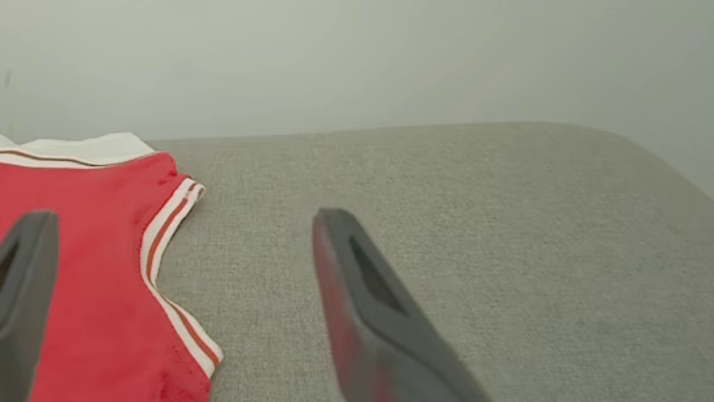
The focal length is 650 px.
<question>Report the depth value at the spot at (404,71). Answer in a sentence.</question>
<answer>The range from the camera to the spot at (404,71) is 0.652 metres.</answer>
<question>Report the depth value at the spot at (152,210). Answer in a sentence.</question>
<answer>The range from the camera to the spot at (152,210) is 0.360 metres.</answer>
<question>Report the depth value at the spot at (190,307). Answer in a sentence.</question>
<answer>The range from the camera to the spot at (190,307) is 0.309 metres.</answer>
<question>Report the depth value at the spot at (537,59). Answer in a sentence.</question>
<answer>The range from the camera to the spot at (537,59) is 0.670 metres.</answer>
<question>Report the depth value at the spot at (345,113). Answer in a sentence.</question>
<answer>The range from the camera to the spot at (345,113) is 0.665 metres.</answer>
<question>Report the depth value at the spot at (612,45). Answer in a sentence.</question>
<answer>The range from the camera to the spot at (612,45) is 0.675 metres.</answer>
